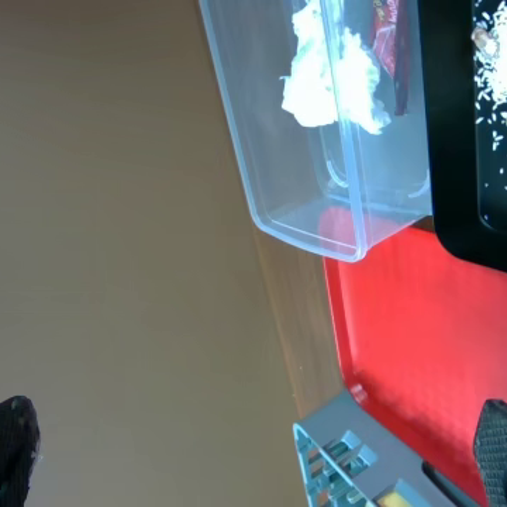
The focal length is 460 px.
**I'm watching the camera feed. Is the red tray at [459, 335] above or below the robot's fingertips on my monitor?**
above

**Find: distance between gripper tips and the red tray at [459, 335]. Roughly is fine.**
approx. 0.39 meters

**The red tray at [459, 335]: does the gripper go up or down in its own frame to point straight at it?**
down

